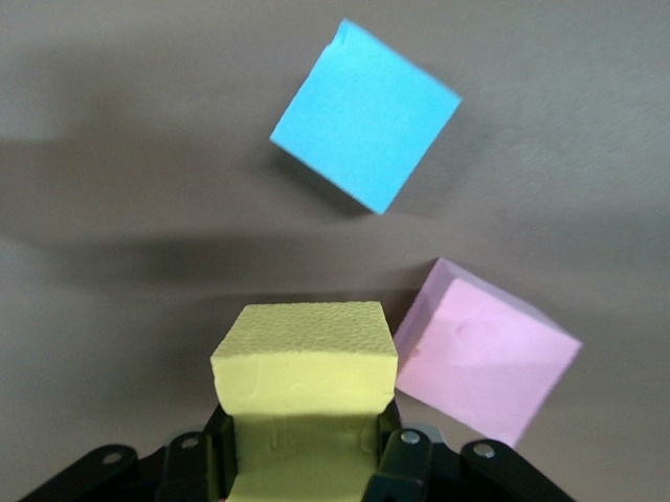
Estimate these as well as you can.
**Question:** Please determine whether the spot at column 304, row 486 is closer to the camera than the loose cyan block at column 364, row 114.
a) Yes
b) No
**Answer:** a

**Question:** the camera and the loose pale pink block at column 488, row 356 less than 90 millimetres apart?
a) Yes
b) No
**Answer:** b

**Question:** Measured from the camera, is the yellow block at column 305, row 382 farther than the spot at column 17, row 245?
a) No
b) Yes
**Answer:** a

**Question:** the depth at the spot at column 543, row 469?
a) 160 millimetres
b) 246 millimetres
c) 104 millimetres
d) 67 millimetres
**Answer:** b

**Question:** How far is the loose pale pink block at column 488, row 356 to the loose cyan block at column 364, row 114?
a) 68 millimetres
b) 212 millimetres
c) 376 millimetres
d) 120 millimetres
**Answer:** d

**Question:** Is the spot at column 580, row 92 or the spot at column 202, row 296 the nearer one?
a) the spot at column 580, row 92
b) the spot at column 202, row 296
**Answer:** a

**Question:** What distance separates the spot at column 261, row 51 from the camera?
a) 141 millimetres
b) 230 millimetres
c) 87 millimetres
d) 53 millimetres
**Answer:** b

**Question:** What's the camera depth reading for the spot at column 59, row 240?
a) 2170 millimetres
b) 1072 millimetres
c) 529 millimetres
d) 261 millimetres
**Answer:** d

